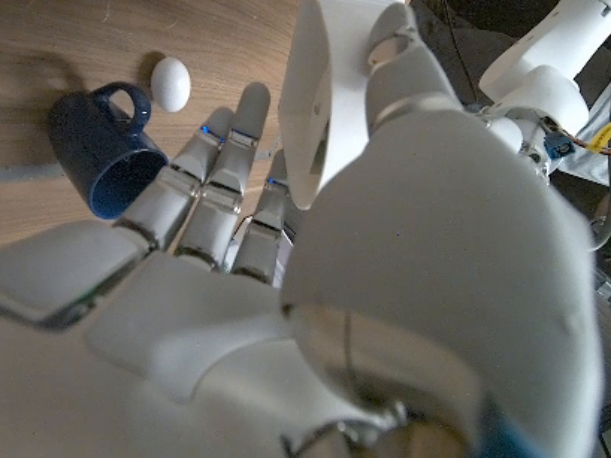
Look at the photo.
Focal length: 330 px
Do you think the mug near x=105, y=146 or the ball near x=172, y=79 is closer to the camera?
the mug
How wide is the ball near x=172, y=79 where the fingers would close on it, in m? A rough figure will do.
0.04 m
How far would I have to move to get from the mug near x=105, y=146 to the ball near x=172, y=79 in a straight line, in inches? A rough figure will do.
5 in
